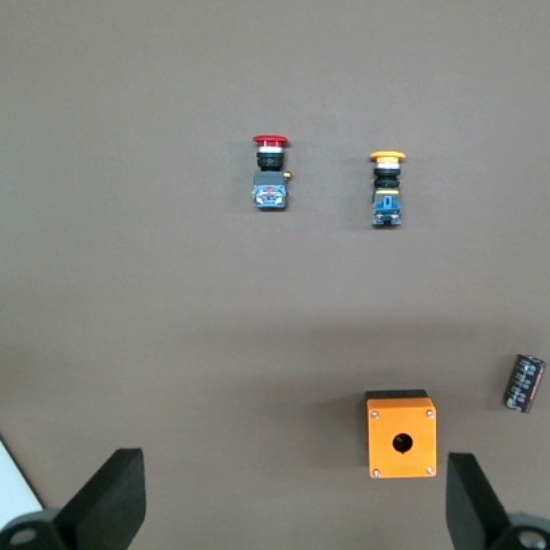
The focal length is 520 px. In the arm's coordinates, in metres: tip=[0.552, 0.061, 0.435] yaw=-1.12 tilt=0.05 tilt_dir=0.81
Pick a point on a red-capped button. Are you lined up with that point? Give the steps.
Red-capped button: at (271, 175)
Spot straight below the gripper: (329, 303)
Error right in the image ≈ -0.059 m
Error up in the image ≈ 0.144 m
Image right, in the arm's axes = (cos(yaw), sin(yaw)) = (cos(-1.12), sin(-1.12)) = (0.436, -0.900)
Image up, in the arm's axes = (-sin(yaw), cos(yaw)) = (0.900, 0.436)
Move = error right · image right + error up · image up = -0.059 · (0.436, -0.900) + 0.144 · (0.900, 0.436) = (0.104, 0.116) m
Goal = tip + move = (0.552, 0.061) + (0.104, 0.116) = (0.656, 0.177) m
Length of the move = √(0.104² + 0.116²) = 0.156 m
Lined up (within 0.02 m)? 0.156 ≥ 0.02, so no
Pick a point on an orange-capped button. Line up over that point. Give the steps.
Orange-capped button: at (385, 191)
Spot straight below the gripper: (329, 303)
Error right in the image ≈ 0.063 m
Error up in the image ≈ 0.125 m
Image right, in the arm's axes = (cos(yaw), sin(yaw)) = (cos(-1.12), sin(-1.12)) = (0.436, -0.900)
Image up, in the arm's axes = (-sin(yaw), cos(yaw)) = (0.900, 0.436)
Move = error right · image right + error up · image up = 0.063 · (0.436, -0.900) + 0.125 · (0.900, 0.436) = (0.140, -0.002) m
Goal = tip + move = (0.552, 0.061) + (0.140, -0.002) = (0.692, 0.059) m
Length of the move = √(0.140² + (-0.002)²) = 0.140 m
Lined up before moving (within 0.02 m)? 0.140 ≥ 0.02, so no
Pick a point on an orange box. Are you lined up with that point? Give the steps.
Orange box: at (401, 437)
Spot straight below the gripper: (329, 303)
Error right in the image ≈ 0.077 m
Error up in the image ≈ -0.143 m
Image right, in the arm's axes = (cos(yaw), sin(yaw)) = (cos(-1.12), sin(-1.12)) = (0.436, -0.900)
Image up, in the arm's axes = (-sin(yaw), cos(yaw)) = (0.900, 0.436)
Move = error right · image right + error up · image up = 0.077 · (0.436, -0.900) + (-0.143) · (0.900, 0.436) = (-0.095, -0.132) m
Goal = tip + move = (0.552, 0.061) + (-0.095, -0.132) = (0.457, -0.071) m
Length of the move = √((-0.095)² + (-0.132)²) = 0.163 m
Lined up (within 0.02 m)? 0.163 ≥ 0.02, so no
